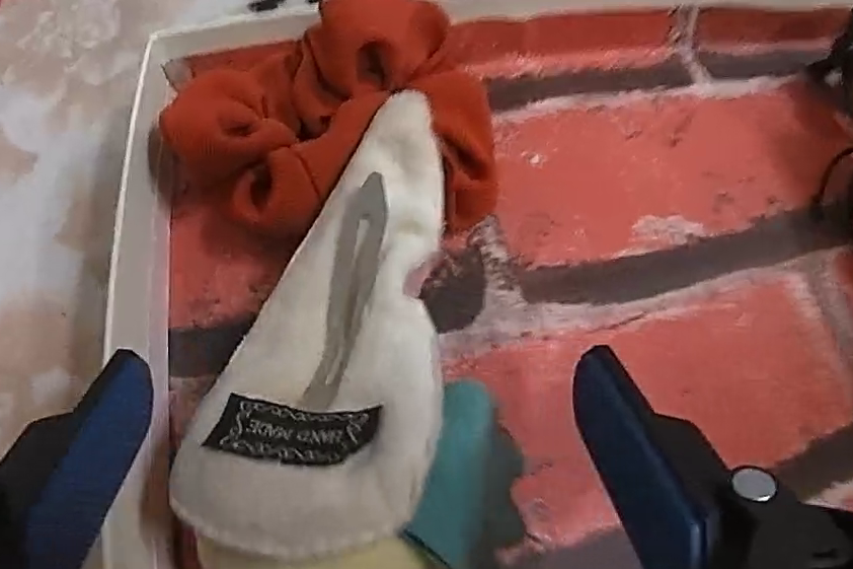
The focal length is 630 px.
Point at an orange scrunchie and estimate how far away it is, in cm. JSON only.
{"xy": [266, 136], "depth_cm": 17.0}
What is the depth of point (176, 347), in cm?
16.4
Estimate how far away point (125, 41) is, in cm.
25.9
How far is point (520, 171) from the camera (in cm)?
19.7
